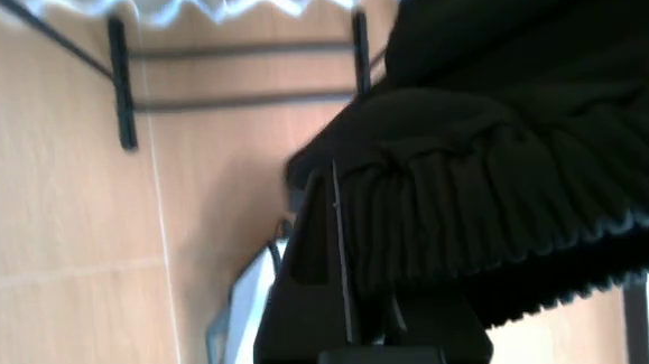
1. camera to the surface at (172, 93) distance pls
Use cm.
114 centimeters
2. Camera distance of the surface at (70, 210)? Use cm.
109 centimeters
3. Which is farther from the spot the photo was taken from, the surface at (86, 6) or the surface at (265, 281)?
the surface at (86, 6)
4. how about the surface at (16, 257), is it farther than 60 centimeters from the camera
yes
